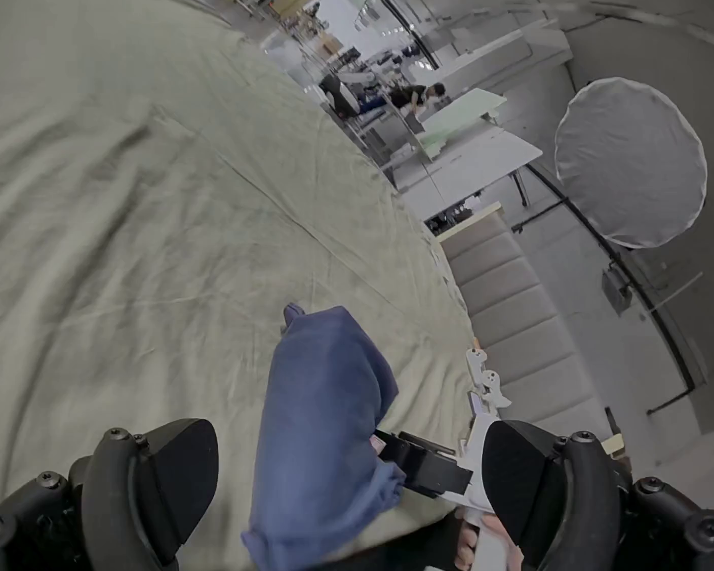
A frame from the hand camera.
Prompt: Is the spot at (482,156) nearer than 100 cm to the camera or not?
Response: No

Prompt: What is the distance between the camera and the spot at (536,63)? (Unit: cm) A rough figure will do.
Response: 421 cm.

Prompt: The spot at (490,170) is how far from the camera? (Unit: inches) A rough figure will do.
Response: Close to 108 in.

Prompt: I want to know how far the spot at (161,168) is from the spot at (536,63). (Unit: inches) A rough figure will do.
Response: ~291 in

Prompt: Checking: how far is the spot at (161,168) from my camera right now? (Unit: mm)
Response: I'd say 217 mm.

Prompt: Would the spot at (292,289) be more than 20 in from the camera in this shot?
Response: No

